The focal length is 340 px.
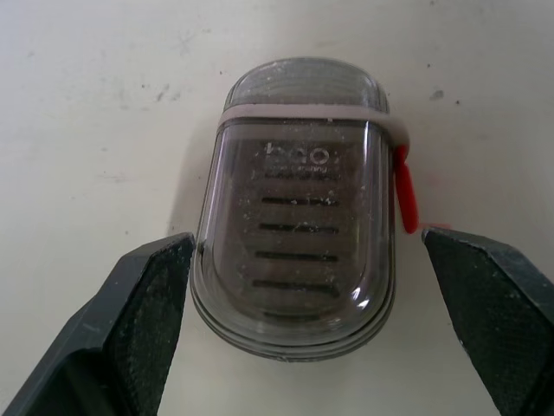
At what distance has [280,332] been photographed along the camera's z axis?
9.3 centimetres

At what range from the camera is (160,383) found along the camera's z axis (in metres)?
0.073

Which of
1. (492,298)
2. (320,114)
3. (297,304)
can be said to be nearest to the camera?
(492,298)

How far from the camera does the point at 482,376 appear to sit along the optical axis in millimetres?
73

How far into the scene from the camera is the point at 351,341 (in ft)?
0.313

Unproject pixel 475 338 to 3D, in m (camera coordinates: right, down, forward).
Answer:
(0.044, 0.029, 0.076)

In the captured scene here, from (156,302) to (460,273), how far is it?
0.071 m

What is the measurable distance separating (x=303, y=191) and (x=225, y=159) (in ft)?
0.099

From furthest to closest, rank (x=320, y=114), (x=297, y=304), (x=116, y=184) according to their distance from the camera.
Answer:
(x=116, y=184) > (x=320, y=114) > (x=297, y=304)

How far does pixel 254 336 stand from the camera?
0.094m

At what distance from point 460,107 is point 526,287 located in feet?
0.422

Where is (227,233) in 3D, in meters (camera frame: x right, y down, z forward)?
(-0.016, 0.008, 0.105)

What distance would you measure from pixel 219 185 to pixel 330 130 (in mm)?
42

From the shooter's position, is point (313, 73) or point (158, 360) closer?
point (158, 360)

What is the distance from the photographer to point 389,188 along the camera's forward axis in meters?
0.114

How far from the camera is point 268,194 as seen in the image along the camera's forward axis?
10.9 centimetres

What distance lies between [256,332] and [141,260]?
0.127 feet

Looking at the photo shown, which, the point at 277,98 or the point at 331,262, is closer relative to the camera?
the point at 331,262

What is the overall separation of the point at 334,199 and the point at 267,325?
0.138 feet

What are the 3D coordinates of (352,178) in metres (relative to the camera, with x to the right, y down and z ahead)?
(0.023, -0.010, 0.108)

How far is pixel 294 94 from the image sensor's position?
12.6 cm

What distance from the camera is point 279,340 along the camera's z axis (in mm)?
94

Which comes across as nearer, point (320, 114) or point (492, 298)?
point (492, 298)
